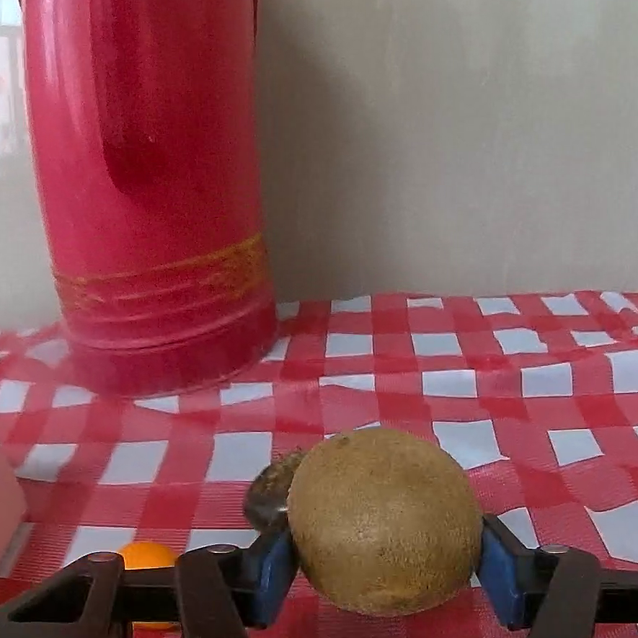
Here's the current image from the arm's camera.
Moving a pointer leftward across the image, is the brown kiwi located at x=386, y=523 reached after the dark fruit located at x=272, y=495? no
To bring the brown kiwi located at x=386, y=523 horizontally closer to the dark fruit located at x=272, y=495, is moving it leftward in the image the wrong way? no
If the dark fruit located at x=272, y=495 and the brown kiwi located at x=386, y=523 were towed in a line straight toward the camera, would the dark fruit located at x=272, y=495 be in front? no
